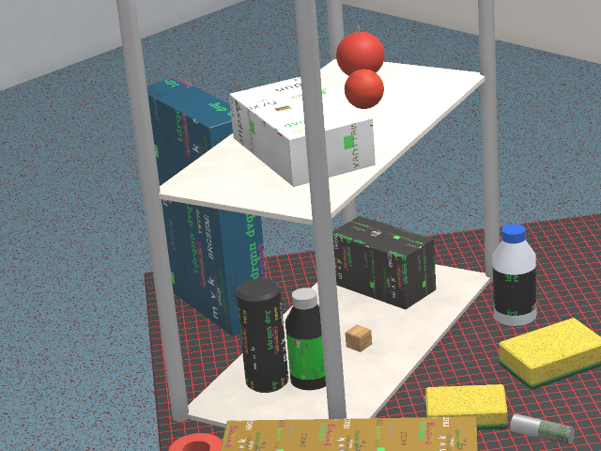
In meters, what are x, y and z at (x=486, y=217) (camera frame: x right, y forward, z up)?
(0.248, 2.048, 0.011)

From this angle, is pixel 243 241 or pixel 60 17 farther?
pixel 60 17

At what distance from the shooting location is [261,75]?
5.288m

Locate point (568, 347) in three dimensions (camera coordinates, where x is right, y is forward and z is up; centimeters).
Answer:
(32.5, 186.1, -14.7)

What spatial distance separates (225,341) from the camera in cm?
200.0

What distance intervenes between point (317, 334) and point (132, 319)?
79.66 inches

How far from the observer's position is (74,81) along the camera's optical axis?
5382 mm

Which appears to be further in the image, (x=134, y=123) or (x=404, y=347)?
(x=404, y=347)

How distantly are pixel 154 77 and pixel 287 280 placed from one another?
330.6 cm

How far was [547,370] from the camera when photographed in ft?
6.032

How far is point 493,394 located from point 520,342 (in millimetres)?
110

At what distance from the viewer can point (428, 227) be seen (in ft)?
13.582

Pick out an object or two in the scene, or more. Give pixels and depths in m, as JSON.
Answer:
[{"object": "battery", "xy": [542, 428], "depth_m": 1.736}, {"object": "block", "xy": [358, 338], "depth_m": 1.929}]

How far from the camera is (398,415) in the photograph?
1813 mm

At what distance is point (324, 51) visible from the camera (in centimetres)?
546.1

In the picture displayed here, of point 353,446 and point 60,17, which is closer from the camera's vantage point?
point 353,446

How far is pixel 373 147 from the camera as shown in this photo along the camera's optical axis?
5.660 ft

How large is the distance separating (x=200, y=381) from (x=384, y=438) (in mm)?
331
